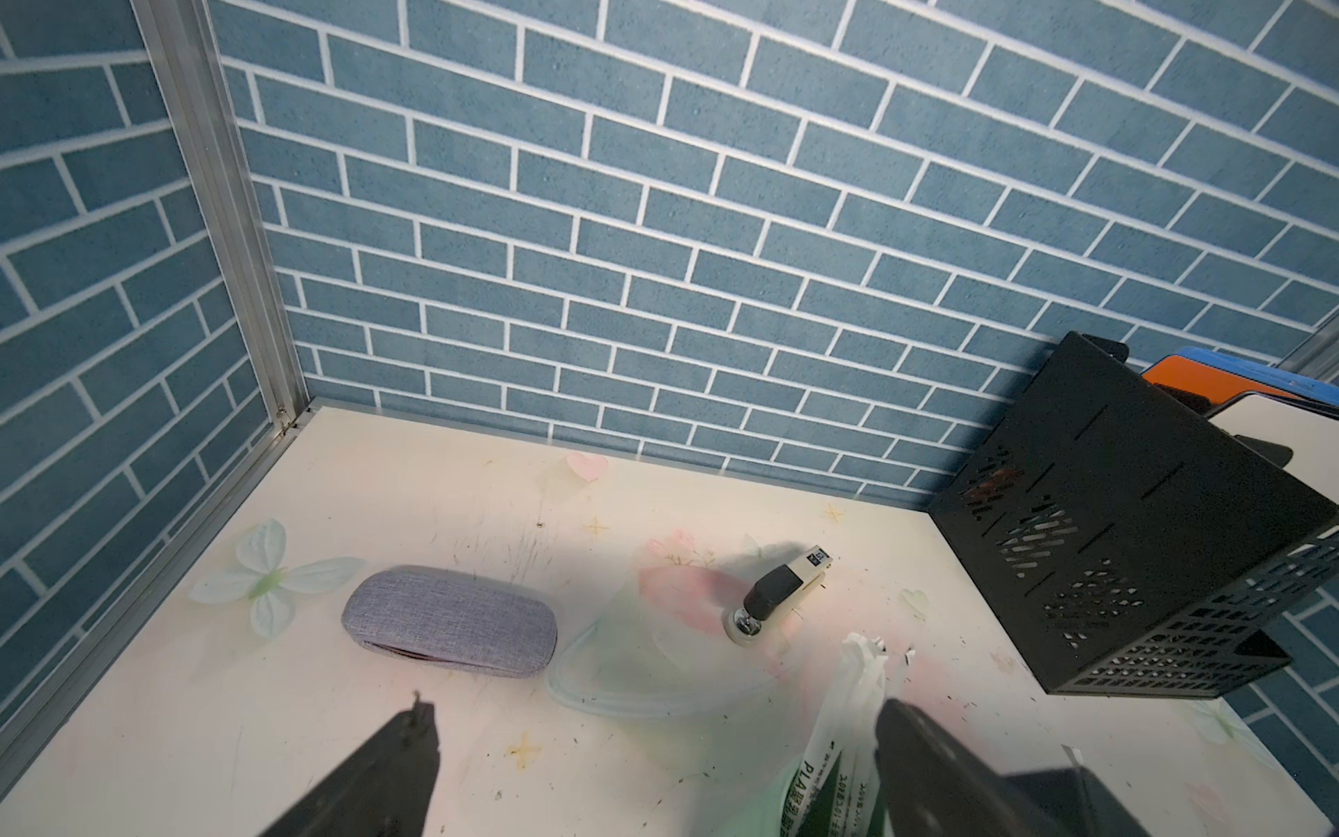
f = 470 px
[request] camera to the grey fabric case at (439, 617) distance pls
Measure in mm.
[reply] roughly 363 millimeters
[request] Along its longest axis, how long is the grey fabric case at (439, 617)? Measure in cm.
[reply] roughly 16.0 centimeters
